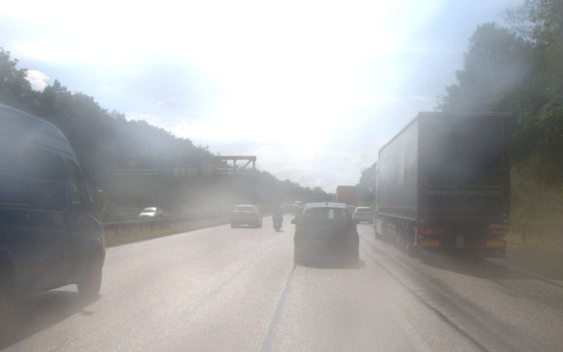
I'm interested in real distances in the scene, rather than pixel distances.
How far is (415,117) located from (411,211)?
2.70m

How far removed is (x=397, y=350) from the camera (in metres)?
7.39

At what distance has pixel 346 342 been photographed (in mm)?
7966

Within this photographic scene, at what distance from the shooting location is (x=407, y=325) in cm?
899

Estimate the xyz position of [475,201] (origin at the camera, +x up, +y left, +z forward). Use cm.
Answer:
(-64, -520, 1901)

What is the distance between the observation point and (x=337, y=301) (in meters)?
11.2

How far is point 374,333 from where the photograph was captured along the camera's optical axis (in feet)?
27.6

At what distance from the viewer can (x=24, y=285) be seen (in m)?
8.99

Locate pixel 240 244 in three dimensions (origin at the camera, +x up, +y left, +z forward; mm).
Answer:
(-2471, 1535, 27137)

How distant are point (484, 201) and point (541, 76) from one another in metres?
18.4

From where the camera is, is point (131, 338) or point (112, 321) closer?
point (131, 338)

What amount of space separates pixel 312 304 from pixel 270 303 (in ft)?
2.38

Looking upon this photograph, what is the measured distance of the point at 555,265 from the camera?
1833 centimetres

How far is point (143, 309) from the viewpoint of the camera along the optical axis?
10.6 meters

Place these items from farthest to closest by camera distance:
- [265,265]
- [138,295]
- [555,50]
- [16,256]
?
[555,50] > [265,265] > [138,295] > [16,256]

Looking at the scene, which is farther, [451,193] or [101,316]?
[451,193]

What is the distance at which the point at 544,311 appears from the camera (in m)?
10.1

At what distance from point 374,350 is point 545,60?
3300cm

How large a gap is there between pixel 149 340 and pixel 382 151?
25.2 meters

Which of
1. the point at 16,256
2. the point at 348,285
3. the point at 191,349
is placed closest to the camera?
the point at 191,349

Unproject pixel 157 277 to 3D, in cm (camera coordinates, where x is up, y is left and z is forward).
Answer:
(-201, 258, 1515)

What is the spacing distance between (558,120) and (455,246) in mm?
33761

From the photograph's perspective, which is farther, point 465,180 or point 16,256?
point 465,180
